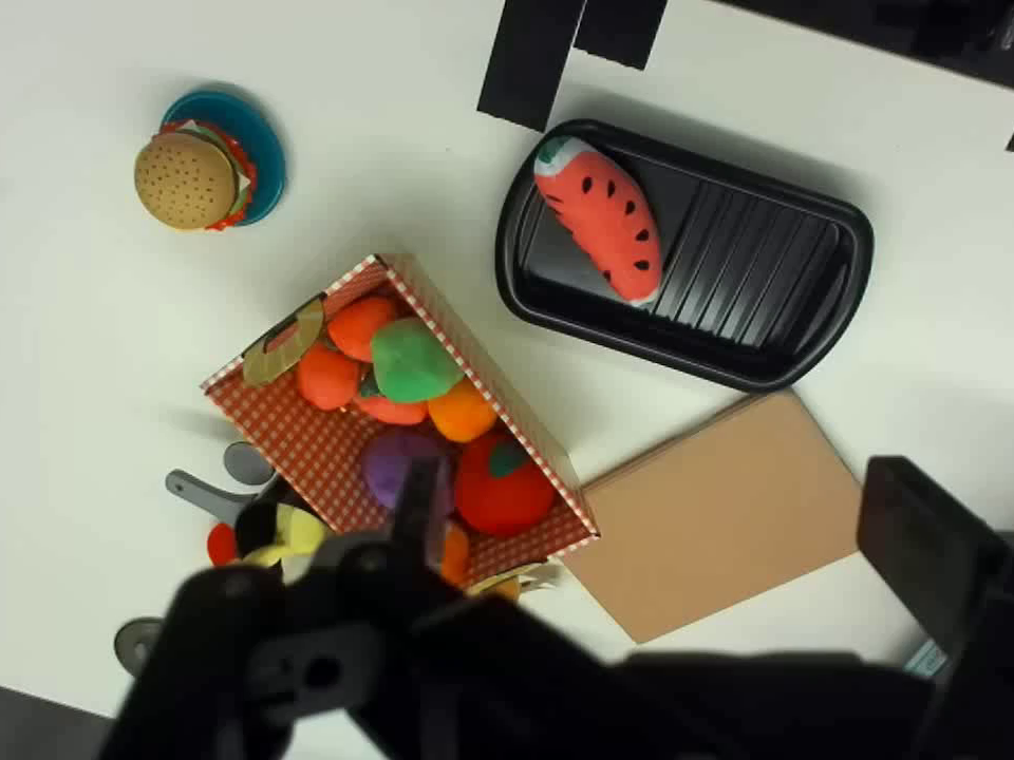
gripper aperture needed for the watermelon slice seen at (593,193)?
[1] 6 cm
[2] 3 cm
1
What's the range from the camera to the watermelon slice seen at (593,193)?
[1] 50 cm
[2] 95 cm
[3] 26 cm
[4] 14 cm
1
